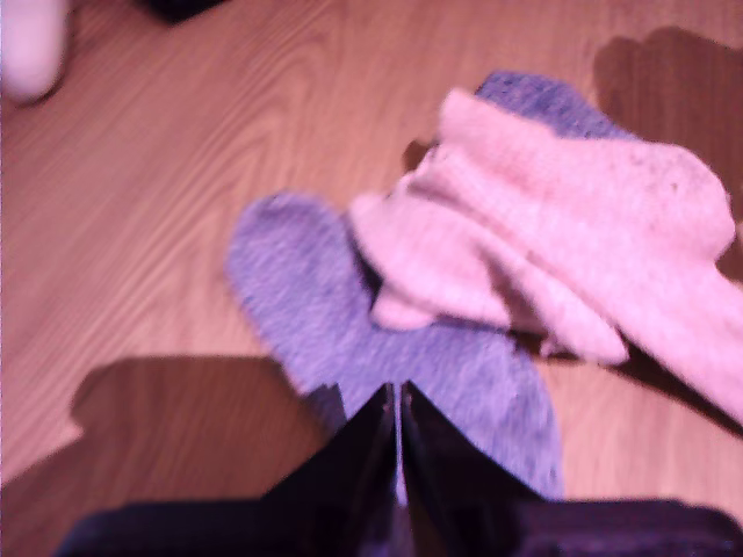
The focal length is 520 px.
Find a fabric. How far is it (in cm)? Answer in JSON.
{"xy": [303, 284], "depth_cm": 24.0}
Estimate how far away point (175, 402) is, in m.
0.225
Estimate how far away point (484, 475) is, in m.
0.086
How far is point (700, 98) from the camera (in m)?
0.350
